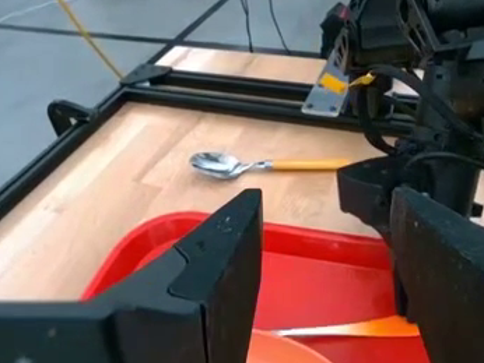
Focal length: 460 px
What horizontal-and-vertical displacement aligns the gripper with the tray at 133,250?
6.4 in to the left, 8.0 in down
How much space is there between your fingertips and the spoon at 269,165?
Approximately 17.1 in
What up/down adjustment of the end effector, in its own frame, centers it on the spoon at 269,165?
6.4 in down
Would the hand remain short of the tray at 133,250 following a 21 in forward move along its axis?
No
